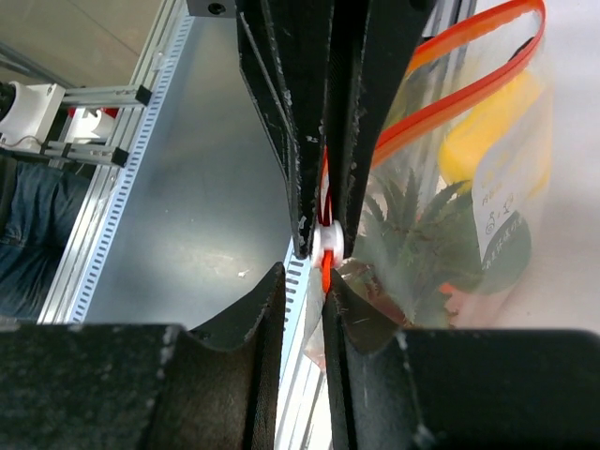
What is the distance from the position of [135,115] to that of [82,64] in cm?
104.7

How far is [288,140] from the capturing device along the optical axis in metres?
0.12

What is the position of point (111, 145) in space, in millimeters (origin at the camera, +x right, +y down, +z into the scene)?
(-329, -121, 653)

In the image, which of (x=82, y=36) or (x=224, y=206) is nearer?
(x=224, y=206)

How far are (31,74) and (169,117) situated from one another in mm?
1230

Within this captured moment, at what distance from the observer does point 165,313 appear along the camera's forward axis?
51.4 cm

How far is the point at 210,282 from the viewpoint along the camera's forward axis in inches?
19.31

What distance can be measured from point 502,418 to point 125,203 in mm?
650

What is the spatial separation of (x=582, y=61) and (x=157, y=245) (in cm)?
57.8

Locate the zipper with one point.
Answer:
[459, 98]

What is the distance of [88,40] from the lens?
1.33m

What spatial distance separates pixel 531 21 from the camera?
38.2cm

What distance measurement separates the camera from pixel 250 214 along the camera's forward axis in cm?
49.9

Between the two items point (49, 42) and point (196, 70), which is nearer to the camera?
point (196, 70)

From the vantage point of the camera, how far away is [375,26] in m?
0.09

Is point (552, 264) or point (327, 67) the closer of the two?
point (327, 67)

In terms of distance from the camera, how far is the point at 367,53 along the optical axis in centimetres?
9.2

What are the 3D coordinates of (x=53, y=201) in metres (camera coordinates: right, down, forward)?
(-0.559, -0.025, 0.841)
